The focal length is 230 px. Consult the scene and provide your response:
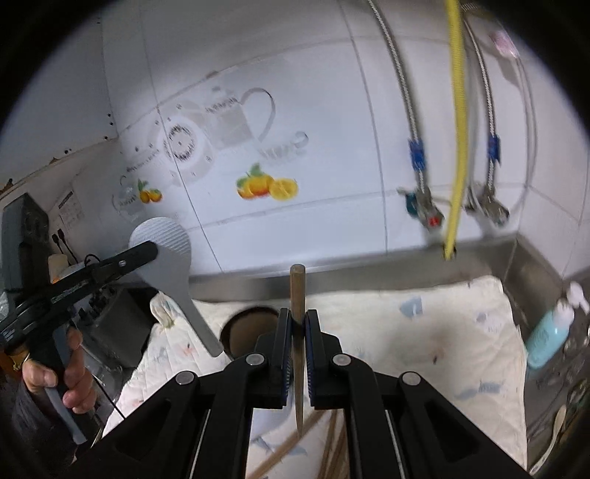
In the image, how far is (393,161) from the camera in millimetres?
298

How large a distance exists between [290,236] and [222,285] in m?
0.179

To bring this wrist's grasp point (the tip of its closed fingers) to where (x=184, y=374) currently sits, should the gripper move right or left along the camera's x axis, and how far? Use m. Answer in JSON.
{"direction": "left", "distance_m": 0.041}

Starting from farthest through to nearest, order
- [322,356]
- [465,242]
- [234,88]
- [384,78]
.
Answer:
[465,242] → [234,88] → [384,78] → [322,356]

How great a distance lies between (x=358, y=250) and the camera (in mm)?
395

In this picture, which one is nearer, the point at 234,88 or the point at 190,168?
the point at 234,88

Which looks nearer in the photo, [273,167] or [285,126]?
[285,126]

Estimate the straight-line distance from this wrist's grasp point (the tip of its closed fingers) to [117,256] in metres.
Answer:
0.155

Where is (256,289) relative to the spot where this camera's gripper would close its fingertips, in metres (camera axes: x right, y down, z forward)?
(-0.078, 0.033, 0.309)

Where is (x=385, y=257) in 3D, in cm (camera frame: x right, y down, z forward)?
(15.7, 0.6, 37.4)

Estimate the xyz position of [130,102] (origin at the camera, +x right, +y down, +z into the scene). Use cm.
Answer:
(-31.3, -28.8, 26.6)

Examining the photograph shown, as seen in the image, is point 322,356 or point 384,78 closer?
point 322,356

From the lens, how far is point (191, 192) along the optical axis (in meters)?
0.368

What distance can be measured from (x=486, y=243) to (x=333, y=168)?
329 millimetres

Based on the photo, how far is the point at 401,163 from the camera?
0.298 m

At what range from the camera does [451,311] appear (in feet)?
1.121

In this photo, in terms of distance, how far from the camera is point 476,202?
0.905ft

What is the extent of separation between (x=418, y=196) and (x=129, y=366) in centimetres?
71.6

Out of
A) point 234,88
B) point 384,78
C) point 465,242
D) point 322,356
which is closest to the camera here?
point 322,356

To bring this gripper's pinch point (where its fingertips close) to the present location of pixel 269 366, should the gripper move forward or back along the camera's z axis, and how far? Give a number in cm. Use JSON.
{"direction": "back", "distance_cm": 5.3}

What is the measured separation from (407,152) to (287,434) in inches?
18.02

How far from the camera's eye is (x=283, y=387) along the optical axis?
0.068 meters

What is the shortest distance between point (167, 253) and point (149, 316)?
17.64 inches

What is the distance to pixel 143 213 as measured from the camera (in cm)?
40.2

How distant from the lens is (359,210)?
0.352 m

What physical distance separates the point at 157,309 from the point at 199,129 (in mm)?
425

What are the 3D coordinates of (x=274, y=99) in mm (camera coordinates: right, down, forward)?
(-31, -222, 269)
